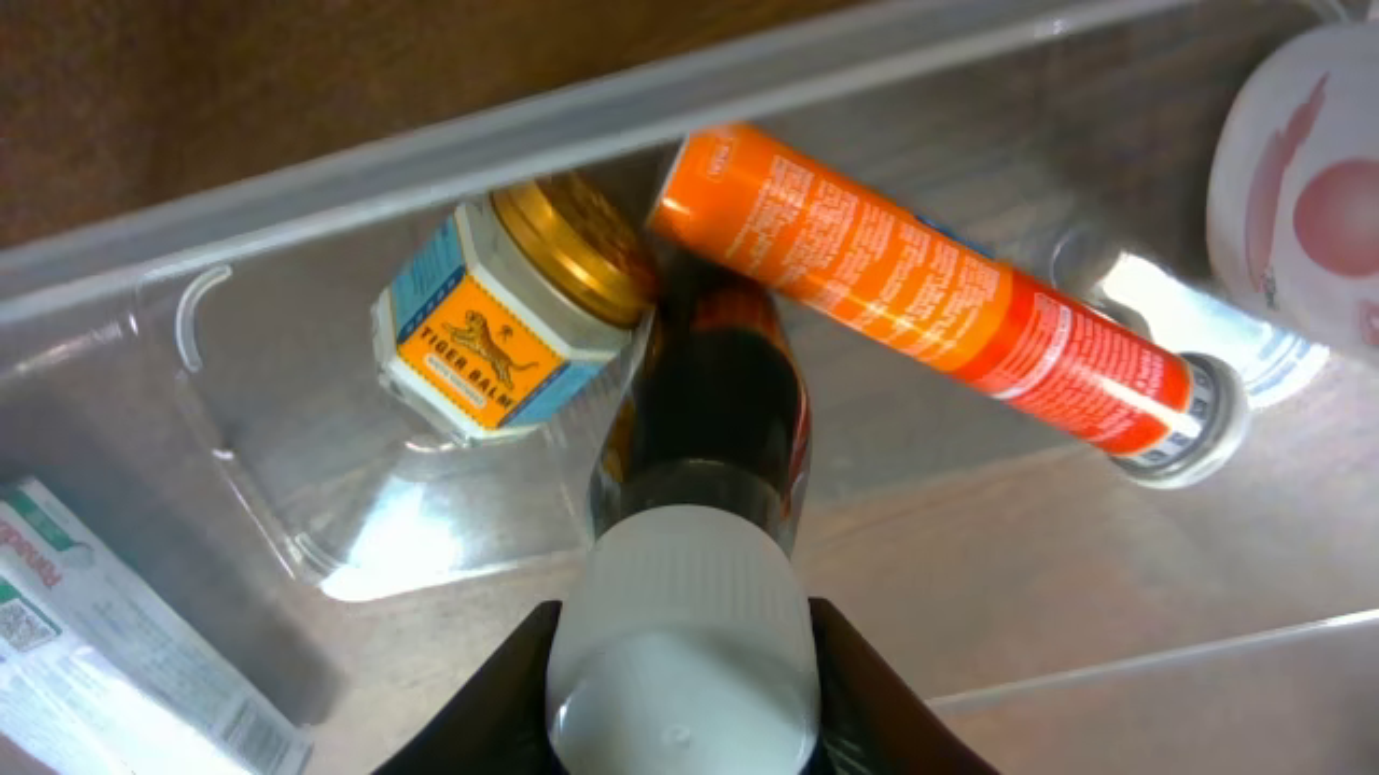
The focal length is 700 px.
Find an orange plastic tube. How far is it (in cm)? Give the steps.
Position in the image: (927, 291)
Endpoints: (923, 363), (979, 254)
Size in pixels = sqrt((979 - 923)^2 + (363 - 254)^2) = 123 px
True size ≈ 2.5 cm
Distance from the camera = focal length * true size / size in pixels = 700 * 2.5 / 123 = 14.2 cm
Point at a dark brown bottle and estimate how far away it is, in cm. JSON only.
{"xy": [701, 410], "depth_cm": 10.5}
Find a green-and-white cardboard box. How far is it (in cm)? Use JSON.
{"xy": [108, 625], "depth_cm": 19.3}
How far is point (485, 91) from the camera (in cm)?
15.1
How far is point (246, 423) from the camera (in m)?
0.185
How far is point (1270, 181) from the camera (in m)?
0.137
